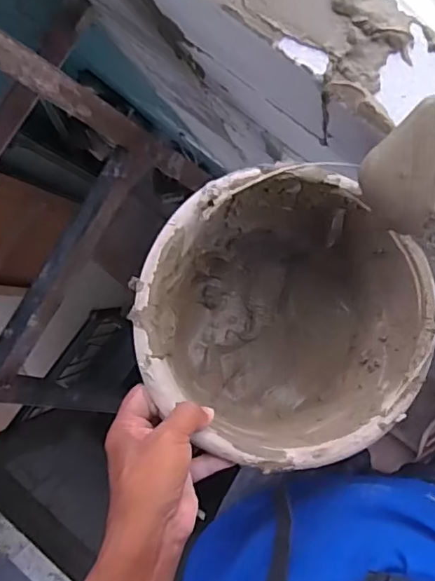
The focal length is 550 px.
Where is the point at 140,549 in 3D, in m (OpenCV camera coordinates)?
(-0.053, 0.182, 0.382)

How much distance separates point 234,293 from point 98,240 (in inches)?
9.64

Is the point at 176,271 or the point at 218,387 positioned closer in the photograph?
the point at 176,271

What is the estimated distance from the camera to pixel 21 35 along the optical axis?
34.04 inches

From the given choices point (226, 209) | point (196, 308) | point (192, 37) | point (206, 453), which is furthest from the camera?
point (192, 37)

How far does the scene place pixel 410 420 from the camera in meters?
1.336

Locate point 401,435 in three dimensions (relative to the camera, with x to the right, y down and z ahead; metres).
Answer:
(0.470, 0.369, 1.326)

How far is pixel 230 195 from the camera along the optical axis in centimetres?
50.9

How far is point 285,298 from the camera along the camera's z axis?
664 millimetres

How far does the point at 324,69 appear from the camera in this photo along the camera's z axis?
1.685 ft

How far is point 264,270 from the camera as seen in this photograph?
0.667m

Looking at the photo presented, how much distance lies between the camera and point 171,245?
0.494 metres

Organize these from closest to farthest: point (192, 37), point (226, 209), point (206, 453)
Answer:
point (206, 453) → point (226, 209) → point (192, 37)

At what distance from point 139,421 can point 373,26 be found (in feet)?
1.327

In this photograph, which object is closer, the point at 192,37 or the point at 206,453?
the point at 206,453

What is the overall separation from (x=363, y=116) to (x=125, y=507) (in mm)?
392

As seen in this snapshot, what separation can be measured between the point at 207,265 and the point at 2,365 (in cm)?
38.9

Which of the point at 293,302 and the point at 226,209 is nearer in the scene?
the point at 226,209

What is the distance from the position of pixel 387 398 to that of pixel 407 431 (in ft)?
3.015

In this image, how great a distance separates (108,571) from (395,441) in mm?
1116

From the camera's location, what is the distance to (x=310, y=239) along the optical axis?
62.1 centimetres

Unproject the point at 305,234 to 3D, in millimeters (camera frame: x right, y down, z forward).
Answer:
(102, -62, 615)

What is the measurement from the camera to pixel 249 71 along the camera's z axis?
692mm
